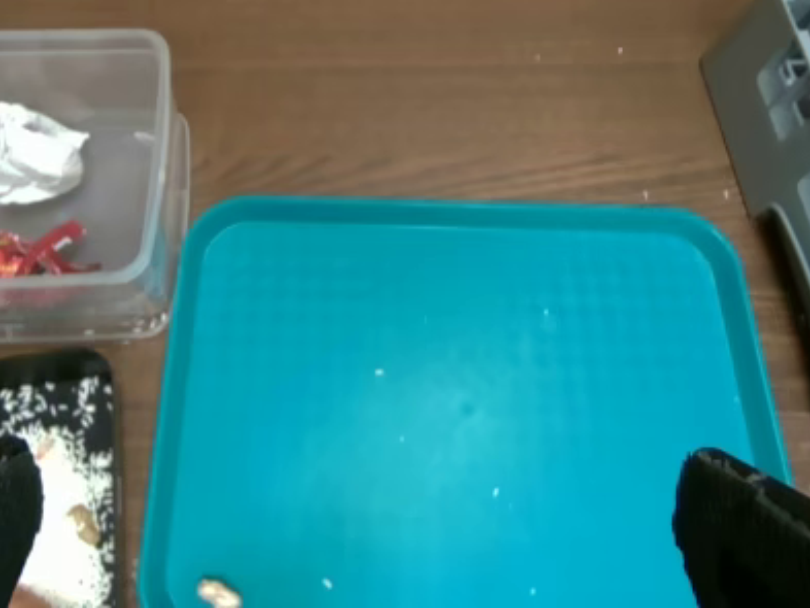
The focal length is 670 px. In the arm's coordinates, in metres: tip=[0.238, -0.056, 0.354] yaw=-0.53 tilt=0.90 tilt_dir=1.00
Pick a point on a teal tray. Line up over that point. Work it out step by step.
Teal tray: at (462, 367)
Going straight down, the gripper lands at: (330, 535)
Gap right in the image ≈ 0.090 m
Gap up in the image ≈ 0.108 m
Image right, in the arm's axes = (cos(yaw), sin(yaw)) = (cos(-0.53), sin(-0.53)) = (0.863, -0.506)
Image up, in the arm's axes = (-sin(yaw), cos(yaw)) = (0.506, 0.863)
Move = gap right · image right + gap up · image up = 0.090 · (0.863, -0.506) + 0.108 · (0.506, 0.863) = (0.132, 0.048) m
New position = tip + move = (0.238, -0.056) + (0.132, 0.048) = (0.370, -0.008) m
Length of the move = √(0.132² + 0.048²) = 0.140 m
Lined up before moving (within 0.02 m)? 0.140 ≥ 0.02, so no
